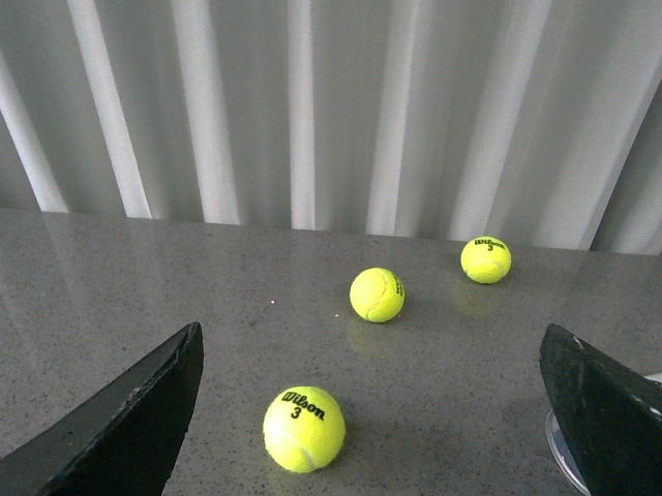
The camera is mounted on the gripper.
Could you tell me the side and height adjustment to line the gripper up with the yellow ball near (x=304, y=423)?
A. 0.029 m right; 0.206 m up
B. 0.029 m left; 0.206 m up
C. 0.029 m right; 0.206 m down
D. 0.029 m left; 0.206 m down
D.
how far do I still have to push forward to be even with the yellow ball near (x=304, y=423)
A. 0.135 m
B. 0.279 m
A.
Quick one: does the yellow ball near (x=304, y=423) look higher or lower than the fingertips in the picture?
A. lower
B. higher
A.
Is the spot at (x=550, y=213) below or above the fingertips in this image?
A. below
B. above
B.
